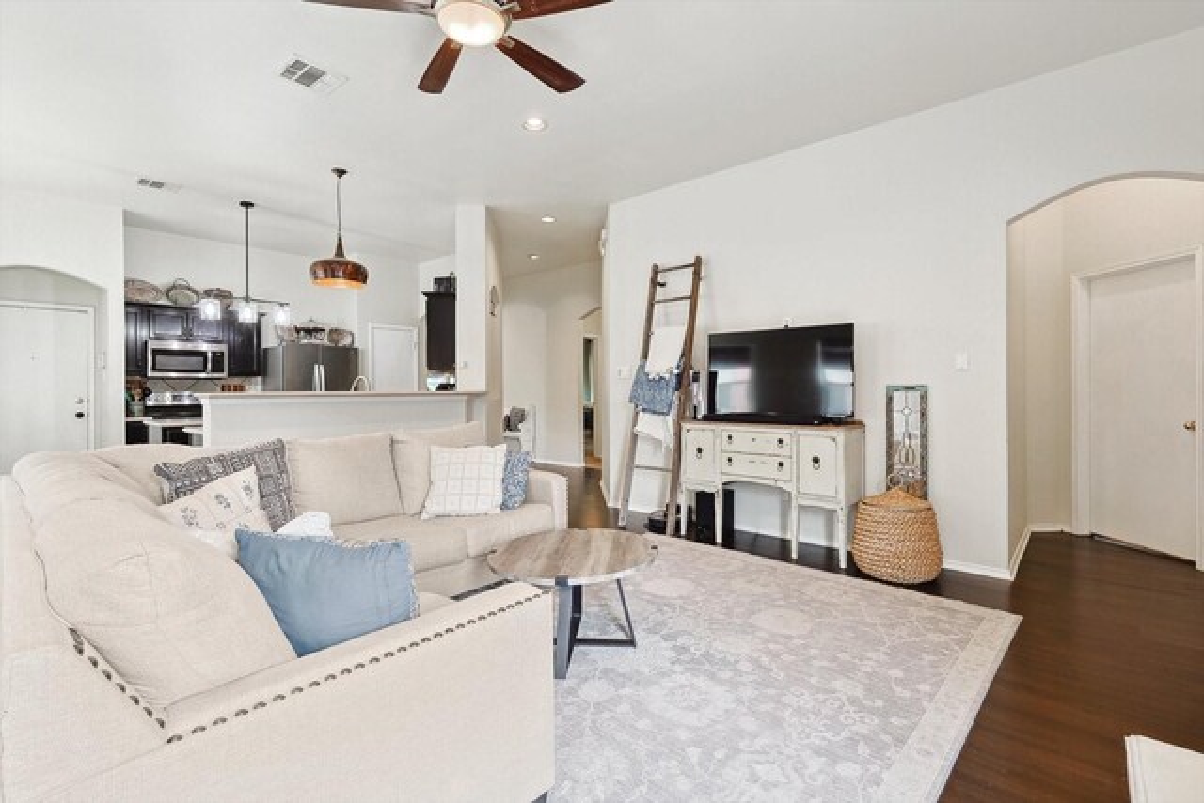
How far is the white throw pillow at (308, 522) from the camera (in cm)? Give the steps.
Edge pixels: (275, 531), (333, 533)
Physical size ≈ 17.1 cm
Size in pixels = sqrt((333 - 275)^2 + (533 - 531)^2) = 58 px
Focal length ≈ 550 px
Depth = focal length * physical size / size in pixels = 550 * 17.1 / 58 = 162.2 cm
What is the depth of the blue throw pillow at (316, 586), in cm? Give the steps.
Edge pixels: (237, 561), (414, 573)
Physical size ≈ 38.8 cm
Size in pixels = sqrt((414 - 237)^2 + (573 - 561)^2) = 177 px
Depth = focal length * physical size / size in pixels = 550 * 38.8 / 177 = 120.6 cm
